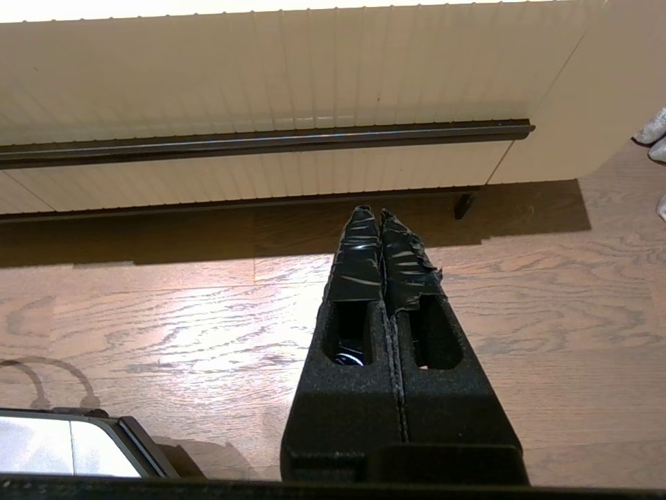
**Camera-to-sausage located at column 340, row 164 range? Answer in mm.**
I don't see a sausage.

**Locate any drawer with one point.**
column 250, row 104

